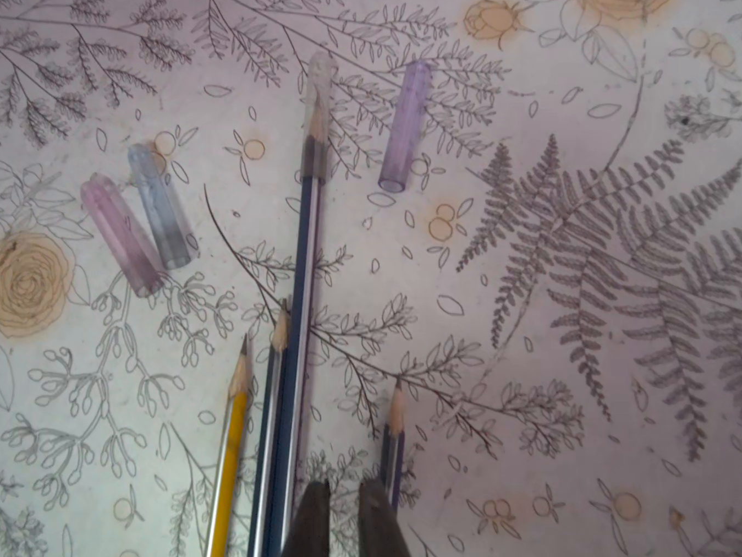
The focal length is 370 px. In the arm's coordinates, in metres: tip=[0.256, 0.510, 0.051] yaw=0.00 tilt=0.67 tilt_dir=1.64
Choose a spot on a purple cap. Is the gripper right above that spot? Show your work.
Purple cap: at (404, 140)
Spot straight below the gripper: (348, 474)
Error right in the image ~ 0.020 m
Error up in the image ~ 0.110 m
Image right, in the arm's axes = (cos(yaw), sin(yaw)) = (cos(0.00), sin(0.00)) = (1.000, 0.000)
Image up, in the arm's axes = (-sin(yaw), cos(yaw)) = (0.000, 1.000)
Move = error right * image right + error up * image up = 0.020 * (1.000, 0.000) + 0.110 * (0.000, 1.000) = (0.020, 0.110) m
New position = tip + move = (0.256, 0.510) + (0.020, 0.110) = (0.276, 0.620) m
Length of the move = sqrt(0.020**2 + 0.110**2) = 0.112 m
Lined up (within 0.02 m)? 0.112 >= 0.02, so no
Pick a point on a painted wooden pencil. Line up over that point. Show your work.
Painted wooden pencil: at (242, 376)
Spot straight below the gripper: (348, 474)
Error right in the image ~ -0.037 m
Error up in the image ~ 0.030 m
Image right, in the arm's axes = (cos(yaw), sin(yaw)) = (cos(0.00), sin(0.00)) = (1.000, 0.000)
Image up, in the arm's axes = (-sin(yaw), cos(yaw)) = (0.000, 1.000)
Move = error right * image right + error up * image up = -0.037 * (1.000, 0.000) + 0.030 * (0.000, 1.000) = (-0.037, 0.030) m
New position = tip + move = (0.256, 0.510) + (-0.037, 0.030) = (0.219, 0.540) m
Length of the move = sqrt((-0.037)**2 + 0.030**2) = 0.048 m
Already lined up (within 0.02 m)? 0.048 >= 0.02, so no
